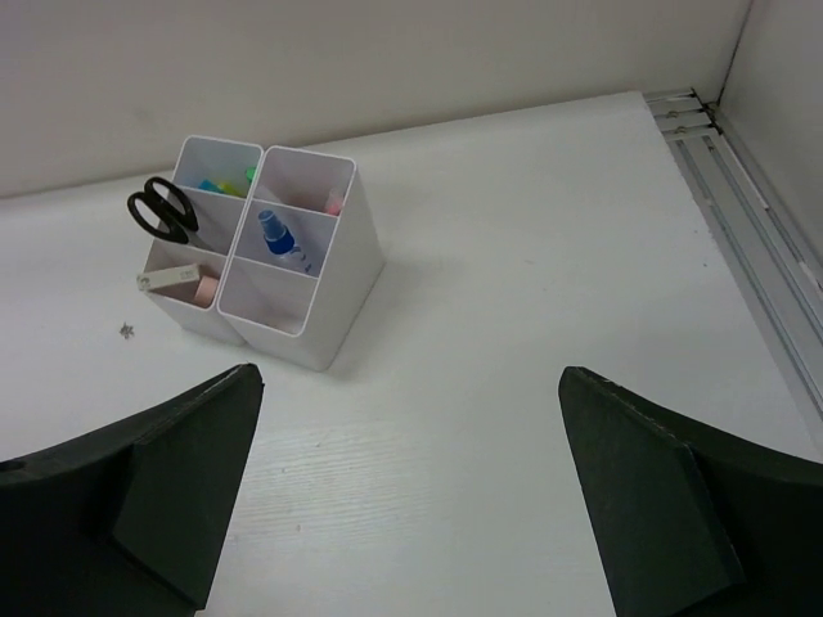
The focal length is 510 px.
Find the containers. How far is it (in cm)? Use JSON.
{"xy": [364, 251], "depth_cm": 47.8}
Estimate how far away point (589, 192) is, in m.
0.54
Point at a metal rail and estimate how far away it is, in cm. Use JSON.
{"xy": [759, 232], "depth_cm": 49.9}
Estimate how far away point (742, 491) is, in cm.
6.6
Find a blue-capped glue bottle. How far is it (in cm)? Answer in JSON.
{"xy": [277, 235], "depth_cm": 42.3}
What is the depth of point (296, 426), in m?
0.45
